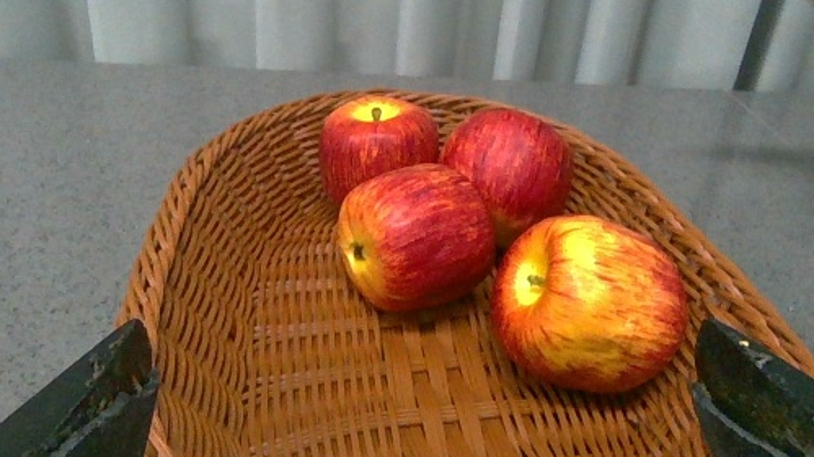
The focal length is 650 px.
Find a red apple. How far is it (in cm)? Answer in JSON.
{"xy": [588, 292], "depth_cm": 23.6}
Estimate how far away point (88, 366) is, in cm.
8.3
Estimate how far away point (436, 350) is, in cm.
29.3
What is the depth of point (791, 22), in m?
0.619
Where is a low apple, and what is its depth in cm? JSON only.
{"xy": [374, 134], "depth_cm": 33.8}
